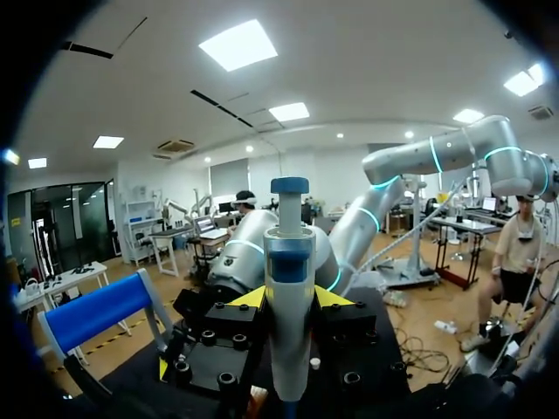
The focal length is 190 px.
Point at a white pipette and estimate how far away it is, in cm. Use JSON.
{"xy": [291, 289], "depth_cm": 9.3}
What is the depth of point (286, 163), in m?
5.333
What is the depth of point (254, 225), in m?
0.356
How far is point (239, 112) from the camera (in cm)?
262.2
